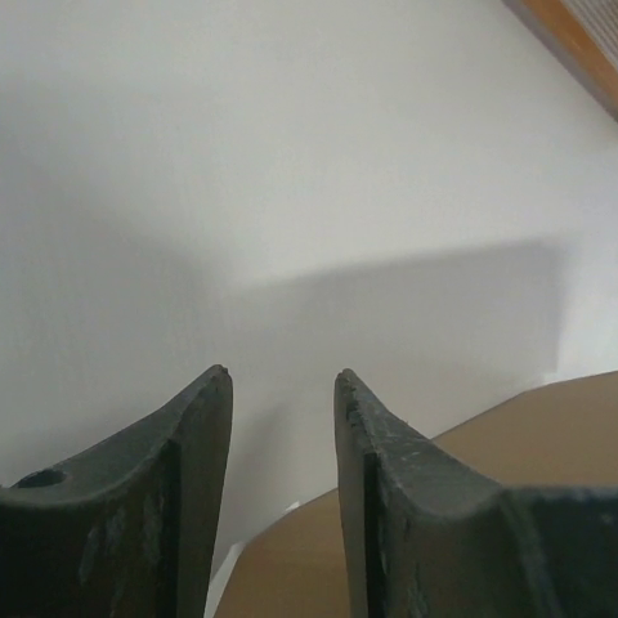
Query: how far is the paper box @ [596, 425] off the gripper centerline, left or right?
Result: right 122 mm
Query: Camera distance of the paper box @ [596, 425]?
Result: roughly 219 mm
